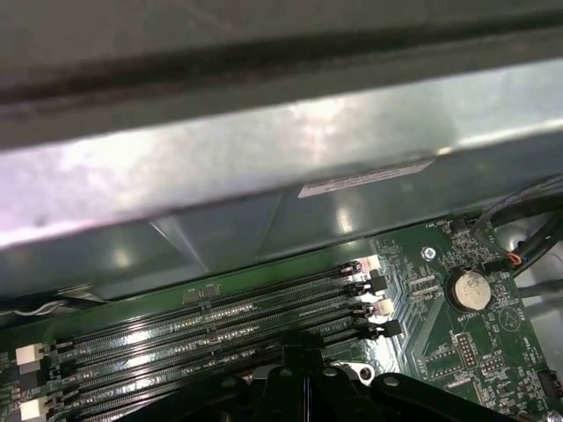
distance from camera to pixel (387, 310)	159 mm
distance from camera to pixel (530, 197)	221 mm
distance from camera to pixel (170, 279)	155 mm
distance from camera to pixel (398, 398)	103 mm
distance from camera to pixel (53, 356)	144 mm
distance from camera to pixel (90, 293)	153 mm
